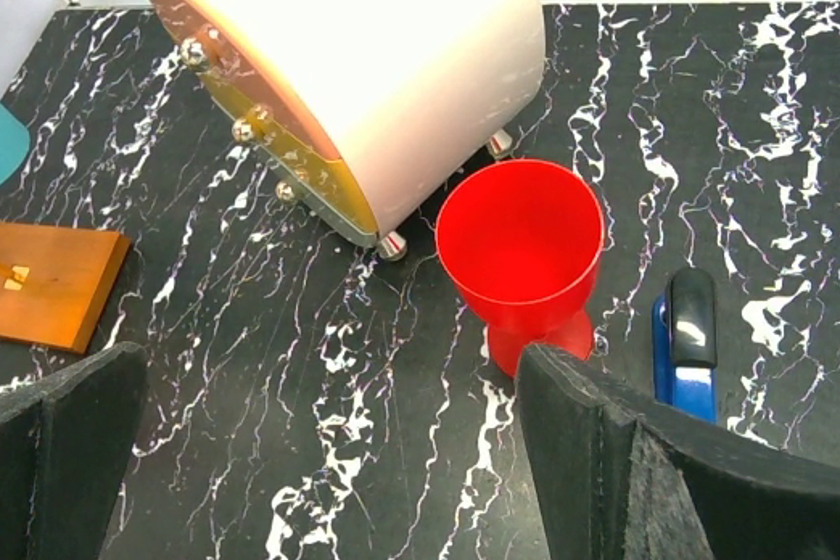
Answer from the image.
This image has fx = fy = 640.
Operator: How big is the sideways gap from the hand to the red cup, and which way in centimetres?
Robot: right by 10.1cm
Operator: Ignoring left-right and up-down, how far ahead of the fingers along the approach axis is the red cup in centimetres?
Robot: about 17.6cm
